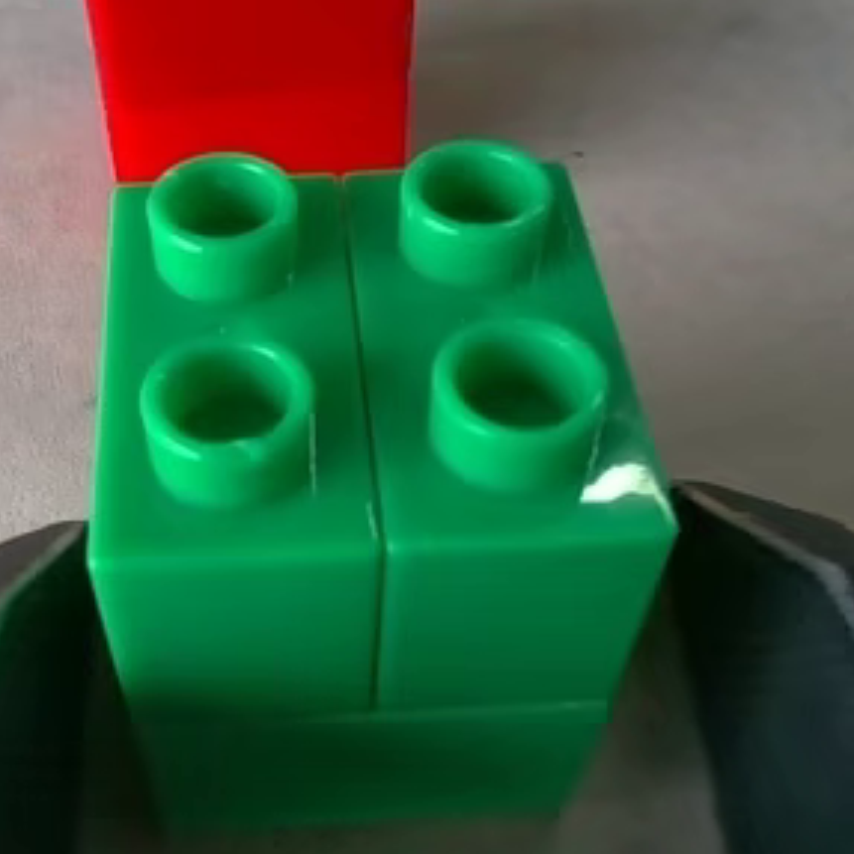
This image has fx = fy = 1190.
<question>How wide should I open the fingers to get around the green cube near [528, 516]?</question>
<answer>0.7 in.</answer>
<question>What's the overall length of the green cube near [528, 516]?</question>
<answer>1.5 in.</answer>
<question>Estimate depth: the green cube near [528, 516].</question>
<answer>2.7 in.</answer>
